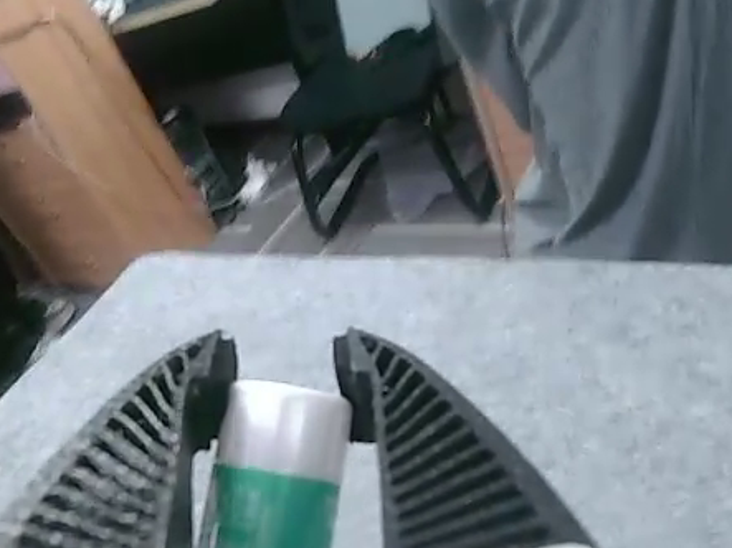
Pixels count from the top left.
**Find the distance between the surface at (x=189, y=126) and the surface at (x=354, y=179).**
Roughly 0.50 meters

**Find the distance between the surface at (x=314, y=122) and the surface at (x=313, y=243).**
Roughly 0.40 meters

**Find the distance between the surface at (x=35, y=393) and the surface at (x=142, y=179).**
Roughly 1.40 meters

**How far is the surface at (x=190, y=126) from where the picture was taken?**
Roughly 2.13 meters

